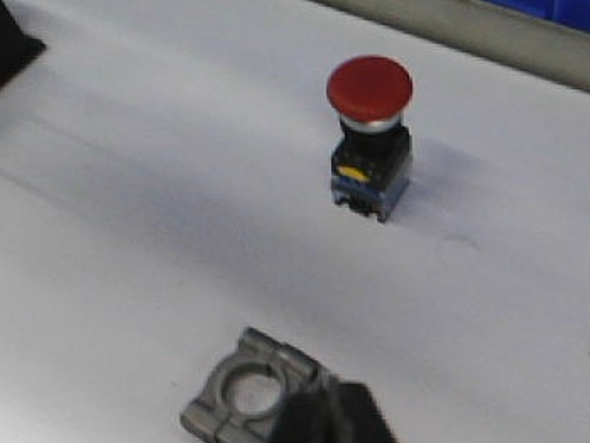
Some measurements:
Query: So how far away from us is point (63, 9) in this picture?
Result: That's 53.8 cm.
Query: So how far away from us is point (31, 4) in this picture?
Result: That's 54.4 cm.
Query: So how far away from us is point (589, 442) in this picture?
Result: That's 33.8 cm.
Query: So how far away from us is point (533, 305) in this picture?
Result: That's 38.0 cm.
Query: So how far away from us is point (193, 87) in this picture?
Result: That's 48.7 cm.
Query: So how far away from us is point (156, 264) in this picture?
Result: That's 41.1 cm.
